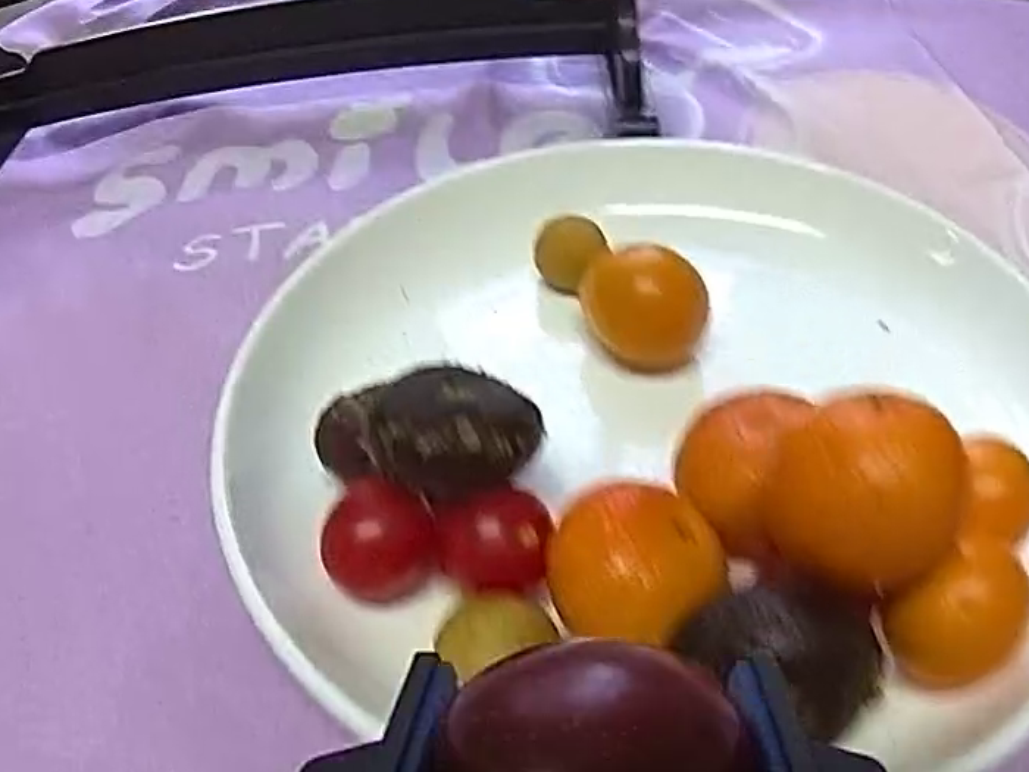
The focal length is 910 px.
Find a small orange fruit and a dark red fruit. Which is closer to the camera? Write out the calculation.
Small orange fruit: at (647, 296), depth ≈ 26.5 cm
Dark red fruit: at (378, 541), depth ≈ 20.9 cm
Compare the depths: 20.9 < 26.5
Closer to the camera: dark red fruit
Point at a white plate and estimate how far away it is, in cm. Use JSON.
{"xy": [835, 283], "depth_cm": 30.9}
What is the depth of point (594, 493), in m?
0.206
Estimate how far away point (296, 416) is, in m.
0.255
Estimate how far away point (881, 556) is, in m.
0.176
